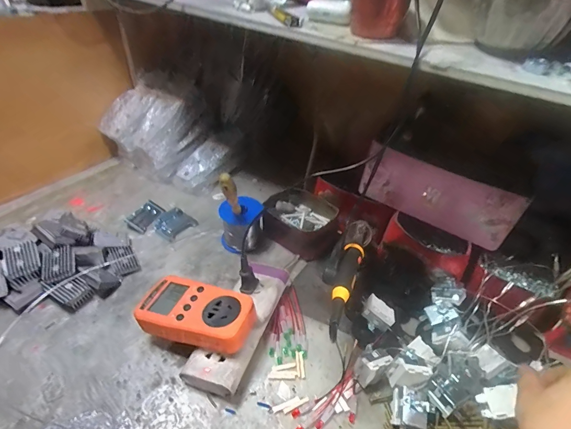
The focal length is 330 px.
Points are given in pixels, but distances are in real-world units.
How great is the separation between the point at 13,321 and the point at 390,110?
0.60 metres

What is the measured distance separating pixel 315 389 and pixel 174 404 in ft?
0.49

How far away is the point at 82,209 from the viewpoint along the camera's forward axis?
1.904 feet

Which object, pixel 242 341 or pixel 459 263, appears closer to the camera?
pixel 242 341

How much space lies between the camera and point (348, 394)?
1.186 ft

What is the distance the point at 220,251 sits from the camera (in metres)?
0.53

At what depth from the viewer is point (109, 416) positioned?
0.33 meters

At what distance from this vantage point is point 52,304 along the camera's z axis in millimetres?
429

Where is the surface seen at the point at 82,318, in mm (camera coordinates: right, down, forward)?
(-251, 130, 424)

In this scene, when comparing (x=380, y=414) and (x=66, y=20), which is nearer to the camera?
(x=380, y=414)

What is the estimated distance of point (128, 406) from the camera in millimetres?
345

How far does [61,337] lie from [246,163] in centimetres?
42.8

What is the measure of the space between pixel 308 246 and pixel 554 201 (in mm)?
385

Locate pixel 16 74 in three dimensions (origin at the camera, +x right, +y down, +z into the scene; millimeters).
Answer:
(-379, -197, 500)

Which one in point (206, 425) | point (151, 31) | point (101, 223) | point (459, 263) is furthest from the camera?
point (151, 31)

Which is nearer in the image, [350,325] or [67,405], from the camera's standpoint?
[67,405]

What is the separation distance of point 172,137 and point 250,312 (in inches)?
16.03

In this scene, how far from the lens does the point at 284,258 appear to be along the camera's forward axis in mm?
530

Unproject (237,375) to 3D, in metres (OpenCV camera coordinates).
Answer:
(-0.050, 0.169, 0.349)

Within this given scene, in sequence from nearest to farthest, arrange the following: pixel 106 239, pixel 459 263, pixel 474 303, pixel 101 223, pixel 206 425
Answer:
pixel 206 425 < pixel 474 303 < pixel 459 263 < pixel 106 239 < pixel 101 223

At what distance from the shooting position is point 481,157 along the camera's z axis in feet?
1.79

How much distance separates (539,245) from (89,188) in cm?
77.1

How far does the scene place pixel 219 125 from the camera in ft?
2.27
